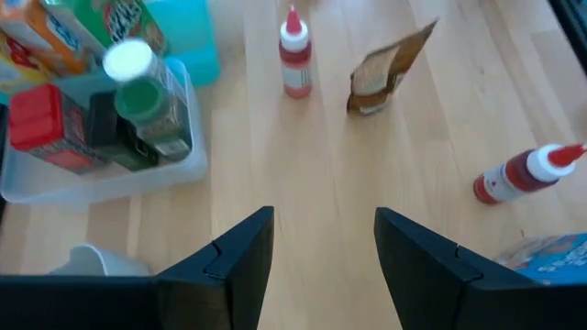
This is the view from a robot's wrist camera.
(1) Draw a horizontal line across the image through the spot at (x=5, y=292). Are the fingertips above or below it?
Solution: Above.
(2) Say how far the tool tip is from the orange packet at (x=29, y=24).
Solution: 13.6 in.
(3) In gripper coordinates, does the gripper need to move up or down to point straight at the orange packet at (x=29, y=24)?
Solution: Up.
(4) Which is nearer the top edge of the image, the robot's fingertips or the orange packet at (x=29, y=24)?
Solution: The orange packet at (x=29, y=24).
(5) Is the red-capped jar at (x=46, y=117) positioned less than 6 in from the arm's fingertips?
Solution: No.
